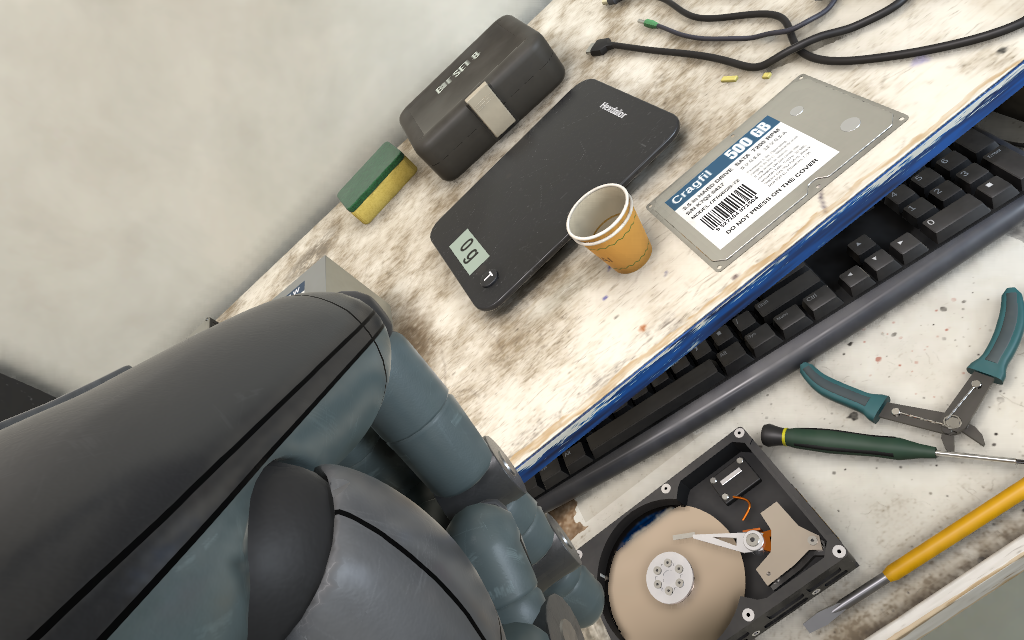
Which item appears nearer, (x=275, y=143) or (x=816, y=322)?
(x=816, y=322)

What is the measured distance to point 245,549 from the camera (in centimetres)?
7.6

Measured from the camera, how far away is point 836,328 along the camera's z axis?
43.2 centimetres

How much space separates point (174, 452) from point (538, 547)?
0.375 feet

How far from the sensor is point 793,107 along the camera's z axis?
1.474ft

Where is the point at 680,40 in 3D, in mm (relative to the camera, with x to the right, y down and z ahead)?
(154, -256, 584)

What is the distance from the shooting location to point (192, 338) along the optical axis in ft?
0.343

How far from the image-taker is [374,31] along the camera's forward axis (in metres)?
0.783

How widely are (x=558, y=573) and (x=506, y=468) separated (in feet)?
0.114

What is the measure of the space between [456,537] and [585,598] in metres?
0.055

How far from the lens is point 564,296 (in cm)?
49.0

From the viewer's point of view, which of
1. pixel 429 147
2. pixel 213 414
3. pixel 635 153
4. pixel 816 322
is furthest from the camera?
pixel 429 147

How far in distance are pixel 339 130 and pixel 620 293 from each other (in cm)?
53.9

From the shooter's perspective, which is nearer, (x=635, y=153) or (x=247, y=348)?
(x=247, y=348)

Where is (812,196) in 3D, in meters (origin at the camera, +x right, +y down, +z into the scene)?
(0.188, -0.077, 0.399)

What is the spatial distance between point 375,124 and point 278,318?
31.12 inches

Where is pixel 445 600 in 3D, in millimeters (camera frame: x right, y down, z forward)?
(-9, 39, 89)

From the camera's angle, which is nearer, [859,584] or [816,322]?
[859,584]

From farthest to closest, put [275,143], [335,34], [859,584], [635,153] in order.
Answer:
[275,143] → [335,34] → [635,153] → [859,584]

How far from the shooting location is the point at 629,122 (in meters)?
0.531

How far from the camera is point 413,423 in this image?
0.493 ft

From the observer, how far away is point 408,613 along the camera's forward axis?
8.4 centimetres

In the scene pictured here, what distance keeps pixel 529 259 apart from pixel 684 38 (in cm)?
26.3
